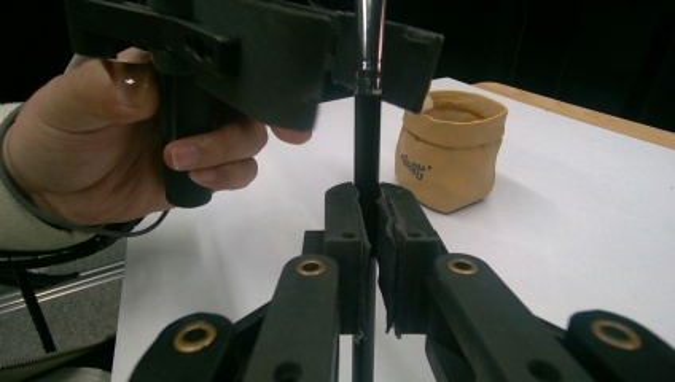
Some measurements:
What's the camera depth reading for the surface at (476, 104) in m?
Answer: 0.282
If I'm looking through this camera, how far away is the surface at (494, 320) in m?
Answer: 0.053
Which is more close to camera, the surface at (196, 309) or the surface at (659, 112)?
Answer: surface at (196, 309)
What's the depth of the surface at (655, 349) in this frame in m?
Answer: 0.051
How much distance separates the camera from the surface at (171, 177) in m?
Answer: 0.195
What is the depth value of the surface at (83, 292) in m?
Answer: 0.962
